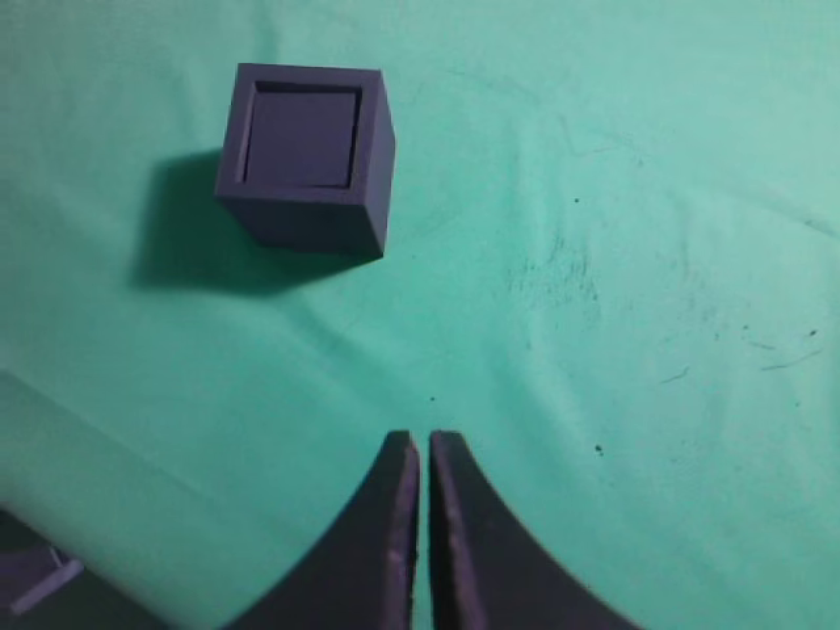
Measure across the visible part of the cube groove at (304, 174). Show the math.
Actual span ~ 11.0 cm
Edges: (297, 250), (316, 67)
Span in pixels = sqrt((316 - 297)**2 + (250 - 67)**2) = 184 px
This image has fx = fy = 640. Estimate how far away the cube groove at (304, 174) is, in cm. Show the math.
Distance = focal length * actual span / span in pixels = 640 * 11.0 / 184 = 38.3 cm
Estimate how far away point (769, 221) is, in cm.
40.2
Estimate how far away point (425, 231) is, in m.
0.413
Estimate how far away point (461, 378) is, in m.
0.383
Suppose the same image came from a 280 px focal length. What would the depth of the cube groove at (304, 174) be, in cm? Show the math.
Distance = focal length * actual span / span in pixels = 280 * 11.0 / 184 = 16.7 cm
